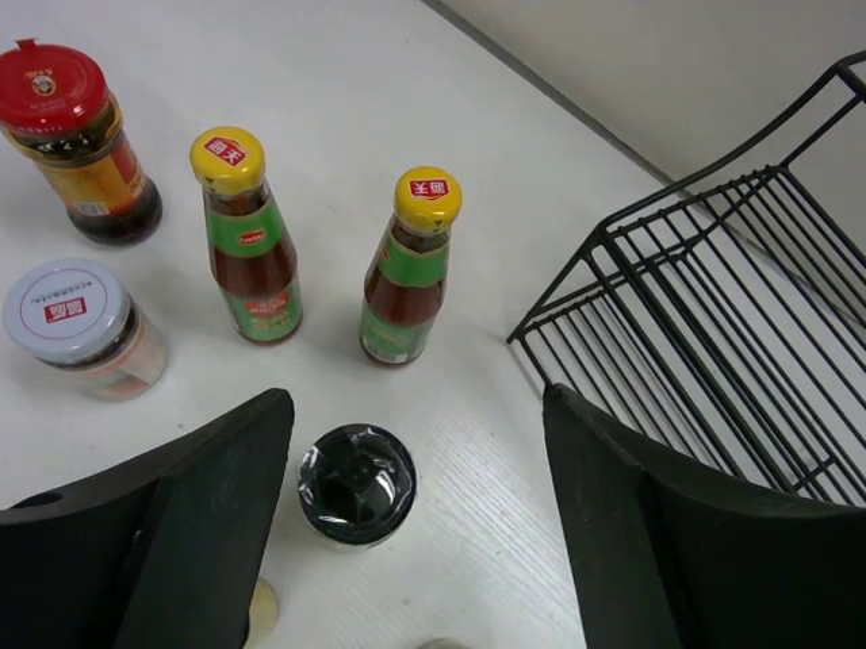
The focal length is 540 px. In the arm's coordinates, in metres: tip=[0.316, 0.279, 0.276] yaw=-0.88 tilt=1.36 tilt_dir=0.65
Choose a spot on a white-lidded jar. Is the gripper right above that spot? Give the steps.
White-lidded jar: at (71, 311)
Where the gripper would land: (378, 491)
Offset right in the picture ≈ -0.175 m
Offset up in the picture ≈ 0.094 m
Picture right, in the arm's axes = (cos(yaw), sin(yaw)) = (cos(-0.88), sin(-0.88)) = (0.637, -0.771)
Picture up, in the arm's axes = (-sin(yaw), cos(yaw)) = (0.771, 0.637)
Move = offset right × picture right + offset up × picture up = -0.175 × (0.637, -0.771) + 0.094 × (0.771, 0.637) = (-0.039, 0.195) m
Goal = tip + move = (0.316, 0.279) + (-0.039, 0.195) = (0.277, 0.474) m
Distance to move = √((-0.039)² + 0.195²) = 0.199 m
Lined up (within 0.02 m)? 0.199 ≥ 0.02, so no
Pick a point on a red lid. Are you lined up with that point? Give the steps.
Red lid: at (52, 84)
Where the gripper would land: (378, 491)
Offset right in the picture ≈ -0.202 m
Offset up in the picture ≈ 0.217 m
Picture right, in the arm's axes = (cos(yaw), sin(yaw)) = (cos(-0.88), sin(-0.88)) = (0.637, -0.771)
Picture up, in the arm's axes = (-sin(yaw), cos(yaw)) = (0.771, 0.637)
Move = offset right × picture right + offset up × picture up = -0.202 × (0.637, -0.771) + 0.217 × (0.771, 0.637) = (0.039, 0.294) m
Goal = tip + move = (0.316, 0.279) + (0.039, 0.294) = (0.355, 0.573) m
Distance to move = √(0.039² + 0.294²) = 0.297 m
Lined up (within 0.02 m)? 0.297 ≥ 0.02, so no
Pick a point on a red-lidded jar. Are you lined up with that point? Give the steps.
Red-lidded jar: at (61, 118)
Where the gripper would land: (378, 491)
Offset right in the picture ≈ -0.193 m
Offset up in the picture ≈ 0.196 m
Picture right, in the arm's axes = (cos(yaw), sin(yaw)) = (cos(-0.88), sin(-0.88)) = (0.637, -0.771)
Picture up, in the arm's axes = (-sin(yaw), cos(yaw)) = (0.771, 0.637)
Move = offset right × picture right + offset up × picture up = -0.193 × (0.637, -0.771) + 0.196 × (0.771, 0.637) = (0.028, 0.274) m
Goal = tip + move = (0.316, 0.279) + (0.028, 0.274) = (0.344, 0.553) m
Distance to move = √(0.028² + 0.274²) = 0.275 m
Lined up (within 0.02 m)? 0.275 ≥ 0.02, so no
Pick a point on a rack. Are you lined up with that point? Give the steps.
Rack: at (711, 323)
Where the gripper would land: (378, 491)
Offset right in the picture ≈ 0.301 m
Offset up in the picture ≈ 0.174 m
Picture right, in the arm's axes = (cos(yaw), sin(yaw)) = (cos(-0.88), sin(-0.88)) = (0.637, -0.771)
Picture up, in the arm's axes = (-sin(yaw), cos(yaw)) = (0.771, 0.637)
Move = offset right × picture right + offset up × picture up = 0.301 × (0.637, -0.771) + 0.174 × (0.771, 0.637) = (0.326, -0.121) m
Goal = tip + move = (0.316, 0.279) + (0.326, -0.121) = (0.642, 0.158) m
Distance to move = √(0.326² + (-0.121)²) = 0.348 m
Lined up (within 0.02 m)? 0.348 ≥ 0.02, so no
